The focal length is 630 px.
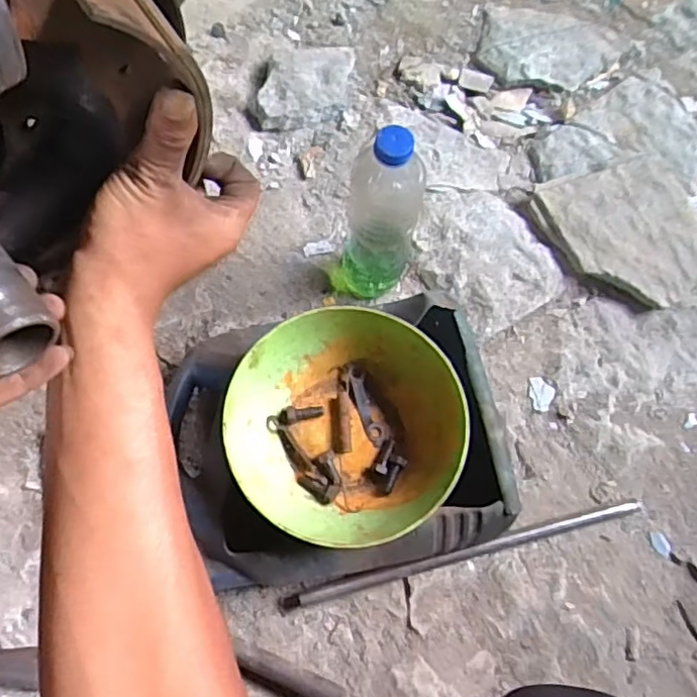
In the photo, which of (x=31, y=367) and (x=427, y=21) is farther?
(x=427, y=21)

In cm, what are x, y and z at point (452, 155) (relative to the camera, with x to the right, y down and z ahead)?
(12.1, -22.7, 74.2)

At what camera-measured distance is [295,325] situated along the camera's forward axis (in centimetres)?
54.3

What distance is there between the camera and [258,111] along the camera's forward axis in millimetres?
721

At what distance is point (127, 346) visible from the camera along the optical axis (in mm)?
313

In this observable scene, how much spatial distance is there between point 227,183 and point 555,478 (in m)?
0.45

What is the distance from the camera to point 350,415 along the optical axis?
0.57m

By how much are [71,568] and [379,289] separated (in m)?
0.45

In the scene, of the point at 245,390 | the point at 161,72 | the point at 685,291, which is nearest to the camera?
the point at 161,72

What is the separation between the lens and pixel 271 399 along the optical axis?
566 mm

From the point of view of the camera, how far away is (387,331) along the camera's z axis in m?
0.56

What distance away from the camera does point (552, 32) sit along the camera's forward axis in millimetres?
798

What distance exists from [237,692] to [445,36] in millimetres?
785

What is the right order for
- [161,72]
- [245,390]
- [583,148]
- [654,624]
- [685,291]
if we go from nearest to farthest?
1. [161,72]
2. [245,390]
3. [654,624]
4. [685,291]
5. [583,148]

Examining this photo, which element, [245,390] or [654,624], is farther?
[654,624]

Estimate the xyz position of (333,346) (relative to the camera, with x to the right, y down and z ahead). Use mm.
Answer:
(-13, -1, 574)

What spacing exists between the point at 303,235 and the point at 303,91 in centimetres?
16.4

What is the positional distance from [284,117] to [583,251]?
1.185ft

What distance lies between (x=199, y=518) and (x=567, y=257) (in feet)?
1.53

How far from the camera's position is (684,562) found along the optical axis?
1.983 feet

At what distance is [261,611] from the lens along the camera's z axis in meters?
0.58

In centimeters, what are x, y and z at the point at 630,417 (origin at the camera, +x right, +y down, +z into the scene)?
(29.5, 7.2, 66.1)

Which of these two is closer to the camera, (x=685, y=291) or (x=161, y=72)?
(x=161, y=72)
